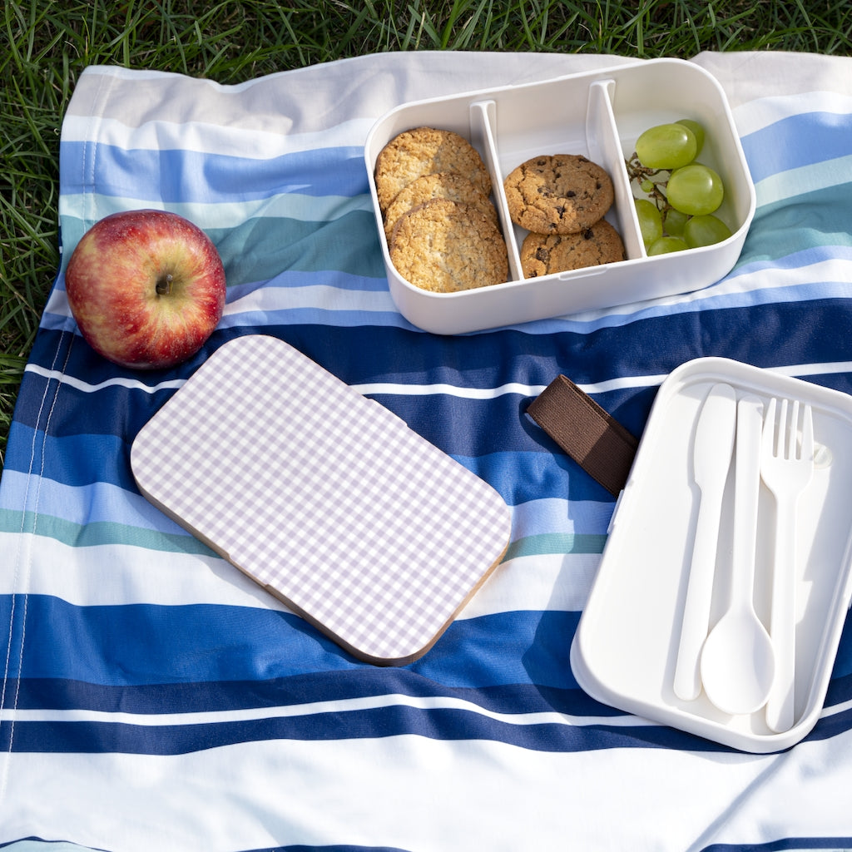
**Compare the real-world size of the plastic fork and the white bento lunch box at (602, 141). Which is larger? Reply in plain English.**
Looks like the white bento lunch box.

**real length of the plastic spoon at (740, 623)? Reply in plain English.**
Probably 14.2 cm.

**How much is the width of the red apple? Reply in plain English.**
I'd put it at 7.5 cm.

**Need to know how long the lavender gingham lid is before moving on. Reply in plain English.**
It measures roughly 16.8 cm.

